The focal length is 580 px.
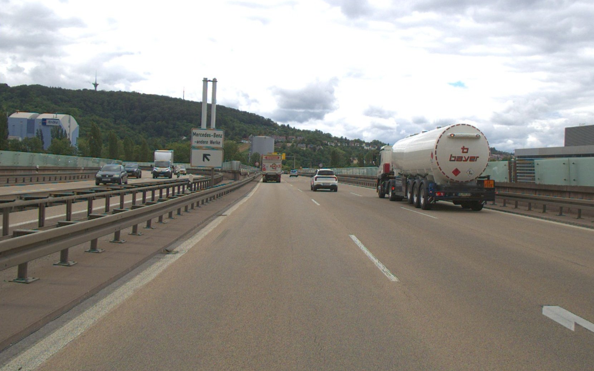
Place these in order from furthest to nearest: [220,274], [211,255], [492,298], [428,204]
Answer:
1. [428,204]
2. [211,255]
3. [220,274]
4. [492,298]

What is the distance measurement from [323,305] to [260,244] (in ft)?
18.5

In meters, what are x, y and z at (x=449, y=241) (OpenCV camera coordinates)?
(3.47, 1.21, 13.11)

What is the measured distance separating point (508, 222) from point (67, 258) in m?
13.9

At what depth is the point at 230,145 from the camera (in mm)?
28915

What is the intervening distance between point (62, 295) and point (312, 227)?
9.72 meters

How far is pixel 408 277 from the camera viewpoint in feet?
28.2

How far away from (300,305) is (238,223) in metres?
10.1

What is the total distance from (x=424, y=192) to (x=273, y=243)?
13032 mm

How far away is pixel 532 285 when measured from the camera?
807 cm

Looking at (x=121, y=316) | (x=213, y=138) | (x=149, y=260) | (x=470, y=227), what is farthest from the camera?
(x=213, y=138)

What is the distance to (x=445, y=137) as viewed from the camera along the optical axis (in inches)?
866

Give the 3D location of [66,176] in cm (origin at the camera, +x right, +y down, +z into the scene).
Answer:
(-2005, -71, 5066)

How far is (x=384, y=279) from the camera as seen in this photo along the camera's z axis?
844 cm

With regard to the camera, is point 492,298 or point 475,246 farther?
point 475,246

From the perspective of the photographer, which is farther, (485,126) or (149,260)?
(485,126)

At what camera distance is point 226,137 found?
28894mm

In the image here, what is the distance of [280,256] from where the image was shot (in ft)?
34.7

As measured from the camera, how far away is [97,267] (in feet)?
27.8

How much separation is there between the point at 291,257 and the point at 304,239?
8.84 feet

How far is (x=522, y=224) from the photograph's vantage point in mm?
17570

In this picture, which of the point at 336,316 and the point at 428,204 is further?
the point at 428,204

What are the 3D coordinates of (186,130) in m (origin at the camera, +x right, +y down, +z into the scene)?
(-5.44, -2.60, 28.54)
